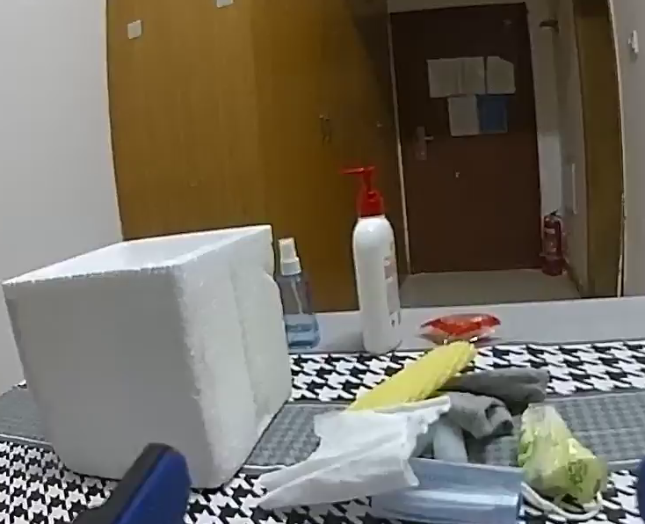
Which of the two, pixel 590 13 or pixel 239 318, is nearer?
pixel 239 318

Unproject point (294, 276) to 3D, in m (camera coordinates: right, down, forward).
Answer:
(-0.032, 0.017, 0.623)

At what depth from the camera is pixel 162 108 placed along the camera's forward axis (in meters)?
1.719

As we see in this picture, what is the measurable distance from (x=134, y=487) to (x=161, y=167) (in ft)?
5.866

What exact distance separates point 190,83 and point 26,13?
611 mm

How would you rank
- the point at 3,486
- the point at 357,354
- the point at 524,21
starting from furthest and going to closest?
1. the point at 524,21
2. the point at 357,354
3. the point at 3,486

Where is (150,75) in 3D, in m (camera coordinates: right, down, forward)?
(-0.603, -0.635, 1.706)

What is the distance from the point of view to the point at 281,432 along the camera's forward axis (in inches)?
16.97

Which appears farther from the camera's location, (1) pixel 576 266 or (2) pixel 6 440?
(1) pixel 576 266

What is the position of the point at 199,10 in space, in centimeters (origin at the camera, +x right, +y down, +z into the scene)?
(-43.1, -82.1, 161.2)

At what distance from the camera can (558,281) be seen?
3430 mm

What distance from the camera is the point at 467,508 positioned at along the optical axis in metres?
0.268

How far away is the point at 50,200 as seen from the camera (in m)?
1.508

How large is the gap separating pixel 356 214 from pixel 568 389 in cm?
235.2

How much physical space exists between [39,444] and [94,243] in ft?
4.517

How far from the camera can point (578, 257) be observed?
3.069 metres

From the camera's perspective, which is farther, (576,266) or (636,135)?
(576,266)

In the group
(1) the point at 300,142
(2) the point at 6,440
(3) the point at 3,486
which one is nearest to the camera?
(3) the point at 3,486

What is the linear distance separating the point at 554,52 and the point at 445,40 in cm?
81.9

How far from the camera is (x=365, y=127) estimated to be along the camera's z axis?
304.7 centimetres

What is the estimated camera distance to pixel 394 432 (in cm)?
28.2

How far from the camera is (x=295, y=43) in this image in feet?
6.386

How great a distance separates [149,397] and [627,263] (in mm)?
2132
